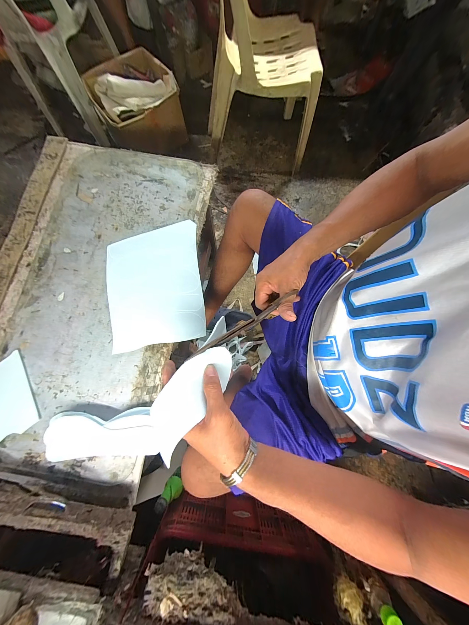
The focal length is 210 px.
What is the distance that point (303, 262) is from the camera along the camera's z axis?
34.5cm

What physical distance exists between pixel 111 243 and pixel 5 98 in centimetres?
156.4

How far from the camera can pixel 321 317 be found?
0.408 metres

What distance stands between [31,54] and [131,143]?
53.4 centimetres

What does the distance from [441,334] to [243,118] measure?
1.478m

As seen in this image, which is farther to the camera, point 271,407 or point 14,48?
point 14,48

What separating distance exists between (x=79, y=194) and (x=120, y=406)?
23.60 inches

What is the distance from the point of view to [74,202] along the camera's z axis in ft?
1.941

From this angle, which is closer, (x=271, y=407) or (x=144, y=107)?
(x=271, y=407)

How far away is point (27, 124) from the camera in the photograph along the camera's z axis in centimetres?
118.9

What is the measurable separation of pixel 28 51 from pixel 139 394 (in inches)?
68.21

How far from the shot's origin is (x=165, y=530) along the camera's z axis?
59.0 centimetres

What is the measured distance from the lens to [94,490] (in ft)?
1.496

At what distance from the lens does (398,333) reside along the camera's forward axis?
28.0 cm

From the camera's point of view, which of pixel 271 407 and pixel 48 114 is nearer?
pixel 271 407

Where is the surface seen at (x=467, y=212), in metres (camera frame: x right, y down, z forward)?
(0.229, -0.099, 0.203)

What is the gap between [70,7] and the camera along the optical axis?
782mm

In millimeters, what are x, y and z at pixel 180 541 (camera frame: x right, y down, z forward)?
(-148, 627, 567)

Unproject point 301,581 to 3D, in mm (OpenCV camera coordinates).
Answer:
(194, 780, 600)

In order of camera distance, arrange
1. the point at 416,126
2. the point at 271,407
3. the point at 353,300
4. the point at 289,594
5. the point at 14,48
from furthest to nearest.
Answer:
the point at 416,126, the point at 14,48, the point at 289,594, the point at 271,407, the point at 353,300

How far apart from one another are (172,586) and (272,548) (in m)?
0.382

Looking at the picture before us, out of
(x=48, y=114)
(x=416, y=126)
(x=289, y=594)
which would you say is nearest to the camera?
(x=289, y=594)

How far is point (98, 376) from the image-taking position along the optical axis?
502 millimetres
